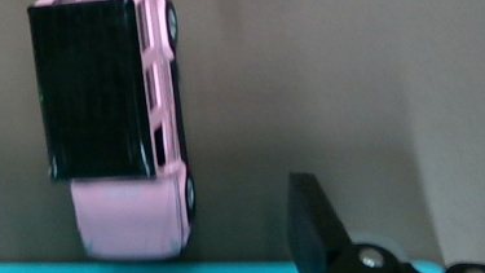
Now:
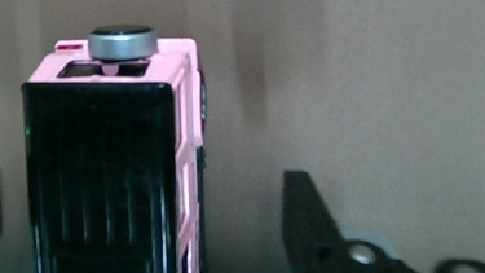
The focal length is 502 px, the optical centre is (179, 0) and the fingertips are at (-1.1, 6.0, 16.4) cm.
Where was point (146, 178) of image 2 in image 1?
[120, 66]
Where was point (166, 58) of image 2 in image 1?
out of view
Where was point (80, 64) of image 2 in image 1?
out of view
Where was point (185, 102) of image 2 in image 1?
[151, 17]
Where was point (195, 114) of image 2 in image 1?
[163, 29]
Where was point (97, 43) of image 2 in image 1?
out of view
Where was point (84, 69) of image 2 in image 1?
out of view
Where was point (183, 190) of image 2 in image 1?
[153, 82]
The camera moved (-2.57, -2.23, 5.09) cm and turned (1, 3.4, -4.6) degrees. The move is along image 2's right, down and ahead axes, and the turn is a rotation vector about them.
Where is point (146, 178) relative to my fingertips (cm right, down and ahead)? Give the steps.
Match in image 1: (120, 66)
Lens distortion: small
Without the rotation = (120, 66) rotated by (-1, -3.4, 4.6) degrees = (84, 69)
Parallax in y = 69 - 178 = -109 px
Pixels from centre = 69 - 0 = 69 px
Depth = (focal length * move down - pixels from centre * move ahead) / parallax = (502 * (-2.23) - 69 * 5.09) / (-109) = (-1119.46 - 351.21) / (-109) = -1470.67 / (-109) = 13.5 cm
Right of the camera = (x - centre x) * depth / focal length = (146 - 179) * 13.5 / 502 = -0.9 cm
Down from the camera = (y - centre y) * depth / focal length = (178 - 0) * 13.5 / 502 = 4.8 cm
Offset = (right, down, depth) - fingertips = (-0.9, 4.8, 13.5) - (-1.1, 6.0, 16.4) = (0.2, -1.2, -2.9) cm
Would the fingertips close on that exact spot? maybe
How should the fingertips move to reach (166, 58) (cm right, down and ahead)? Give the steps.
Match in image 1: out of view, so can't triangulate
Depth ≈ 14.8 cm
Right of the camera = (x - centre x) * depth / focal length = (166 - 179) * 14.8 / 502 = -0.4 cm
Down from the camera = (y - centre y) * depth / focal length = (58 - 0) * 14.8 / 502 = 1.7 cm
Offset = (right, down, depth) - fingertips = (-0.4, 1.7, 14.8) - (-1.1, 6.0, 16.4) = (0.7, -4.3, -1.6) cm
Would the fingertips close on that exact spot? no
